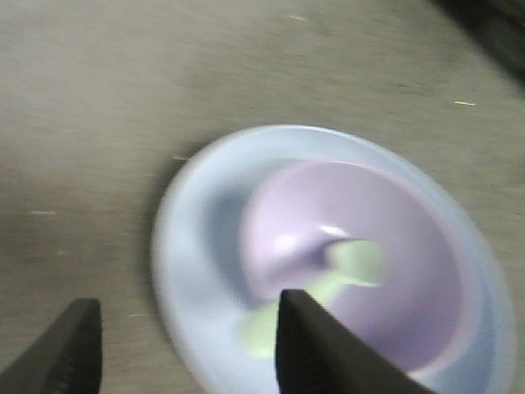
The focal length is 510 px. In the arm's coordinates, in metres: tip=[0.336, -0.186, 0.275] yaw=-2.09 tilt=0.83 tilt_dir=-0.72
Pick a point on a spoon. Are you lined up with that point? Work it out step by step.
Spoon: pixel (357, 262)
Spot straight below the gripper: (107, 390)
Gap right in the picture ≈ 0.161 m
Gap up in the picture ≈ 0.082 m
Picture right, in the arm's axes = (cos(yaw), sin(yaw)) = (cos(-2.09), sin(-2.09)) = (-0.496, -0.868)
Picture up, in the arm's axes = (-sin(yaw), cos(yaw)) = (0.868, -0.496)
Move = gap right × picture right + gap up × picture up = 0.161 × (-0.496, -0.868) + 0.082 × (0.868, -0.496) = (-0.009, -0.180) m
Target = tip + move = (0.336, -0.186) + (-0.009, -0.180) = (0.327, -0.366) m
Length of the move = √((-0.009)² + (-0.180)²) = 0.180 m
Lined up (within 0.02 m)? 0.180 ≥ 0.02, so no
